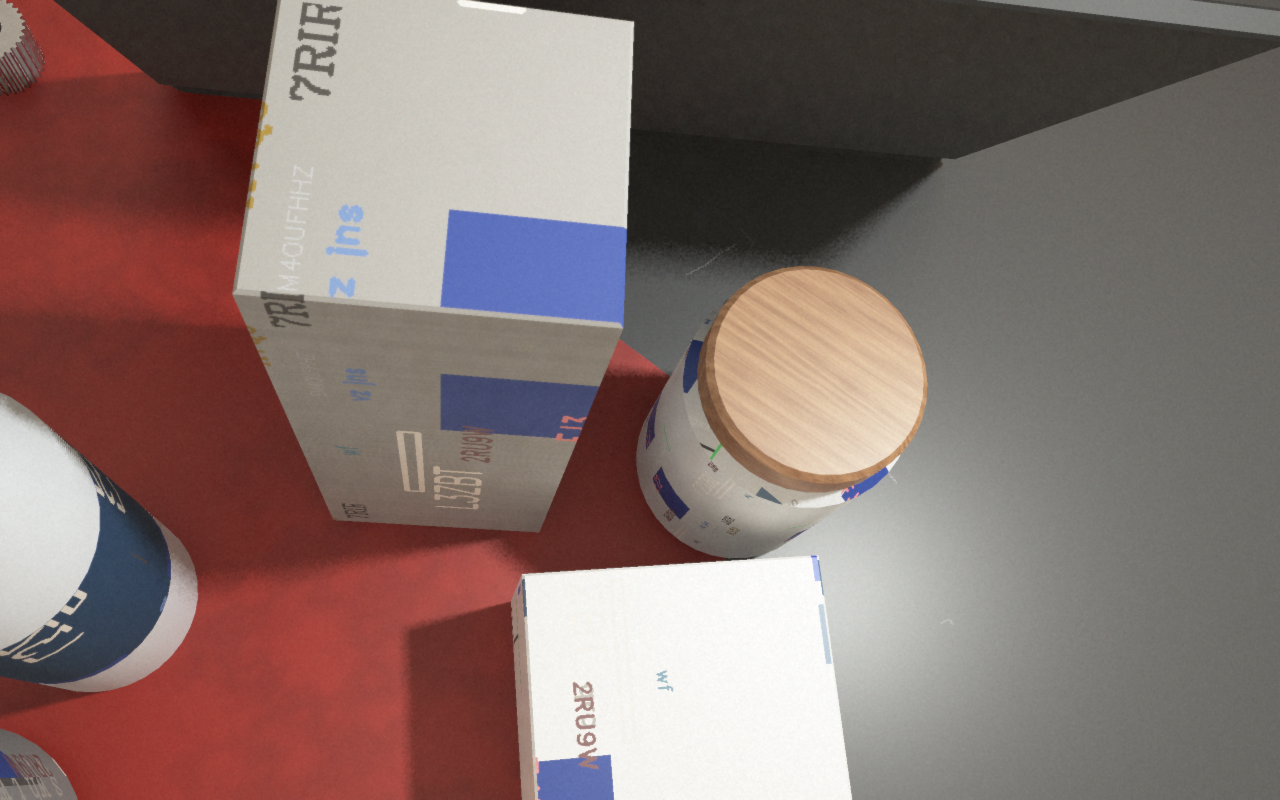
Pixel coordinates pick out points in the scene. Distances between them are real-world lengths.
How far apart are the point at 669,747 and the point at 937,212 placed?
0.261 m

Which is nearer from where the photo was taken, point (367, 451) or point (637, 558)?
point (367, 451)

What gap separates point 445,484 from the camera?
0.338 metres

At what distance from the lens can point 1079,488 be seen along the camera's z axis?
0.446 meters

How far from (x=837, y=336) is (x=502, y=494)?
113mm

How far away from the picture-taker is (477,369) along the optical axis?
0.784ft

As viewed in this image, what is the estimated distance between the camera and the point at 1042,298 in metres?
0.470

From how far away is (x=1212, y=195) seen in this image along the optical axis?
0.501 meters

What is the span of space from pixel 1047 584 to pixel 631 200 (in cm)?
22.2

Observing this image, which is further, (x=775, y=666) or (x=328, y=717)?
(x=328, y=717)

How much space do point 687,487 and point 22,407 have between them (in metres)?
0.189

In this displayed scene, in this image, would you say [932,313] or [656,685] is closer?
[656,685]

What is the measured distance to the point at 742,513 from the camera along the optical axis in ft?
1.132

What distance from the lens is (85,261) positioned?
0.406 m

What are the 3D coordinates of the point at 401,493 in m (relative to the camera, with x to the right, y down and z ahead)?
(-0.075, 0.029, 0.350)

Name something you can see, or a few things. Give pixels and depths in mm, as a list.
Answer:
- box (438, 248): 212 mm

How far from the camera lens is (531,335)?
219 millimetres

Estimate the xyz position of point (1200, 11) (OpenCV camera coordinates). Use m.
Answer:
(0.138, -0.095, 0.275)
